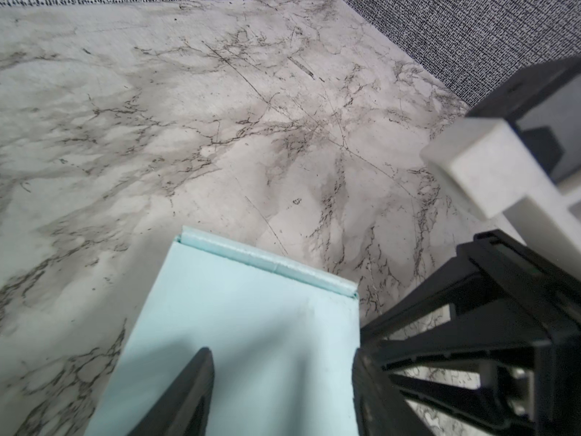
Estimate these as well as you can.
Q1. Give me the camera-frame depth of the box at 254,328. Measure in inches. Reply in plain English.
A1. Along the camera's viewing axis, the box at 254,328 is 4.3 in out.

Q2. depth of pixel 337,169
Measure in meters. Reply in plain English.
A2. Looking through the camera, pixel 337,169 is about 0.248 m away.

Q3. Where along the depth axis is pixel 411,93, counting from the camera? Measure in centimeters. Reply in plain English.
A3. The camera sees pixel 411,93 at a depth of 40.1 cm.

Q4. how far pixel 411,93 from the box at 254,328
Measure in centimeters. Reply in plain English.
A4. The direct distance between pixel 411,93 and the box at 254,328 works out to 42.7 cm.

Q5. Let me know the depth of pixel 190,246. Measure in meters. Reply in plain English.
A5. Pixel 190,246 has a depth from the camera of 0.117 m.

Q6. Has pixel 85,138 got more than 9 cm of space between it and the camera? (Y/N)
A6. Y

